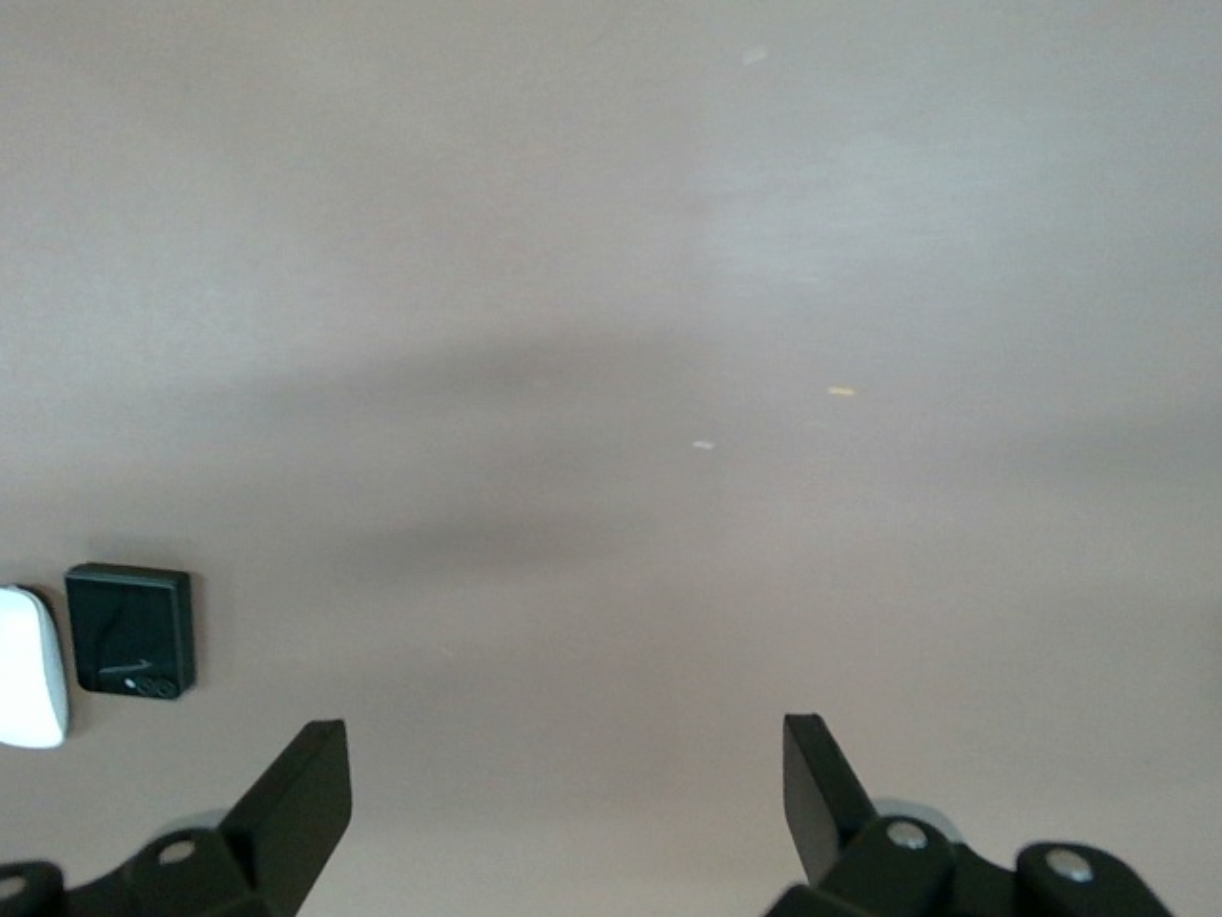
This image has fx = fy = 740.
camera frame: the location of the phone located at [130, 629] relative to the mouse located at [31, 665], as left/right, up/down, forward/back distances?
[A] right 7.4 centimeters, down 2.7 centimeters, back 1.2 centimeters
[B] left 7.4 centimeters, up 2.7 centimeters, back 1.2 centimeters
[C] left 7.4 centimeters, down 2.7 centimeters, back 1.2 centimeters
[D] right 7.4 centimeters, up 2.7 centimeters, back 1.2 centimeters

D

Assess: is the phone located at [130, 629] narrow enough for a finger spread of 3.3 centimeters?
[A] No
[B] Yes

A

